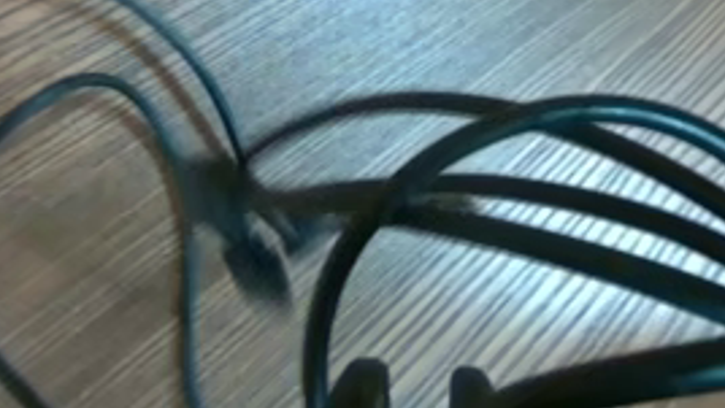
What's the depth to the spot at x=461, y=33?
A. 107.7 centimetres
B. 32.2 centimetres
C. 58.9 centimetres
B
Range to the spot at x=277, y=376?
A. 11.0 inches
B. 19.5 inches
A
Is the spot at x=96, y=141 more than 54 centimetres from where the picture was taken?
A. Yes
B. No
B
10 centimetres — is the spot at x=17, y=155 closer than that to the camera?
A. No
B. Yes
A
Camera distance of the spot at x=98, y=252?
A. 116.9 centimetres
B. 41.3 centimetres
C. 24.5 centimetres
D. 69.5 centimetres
C
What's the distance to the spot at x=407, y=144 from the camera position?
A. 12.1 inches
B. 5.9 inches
A
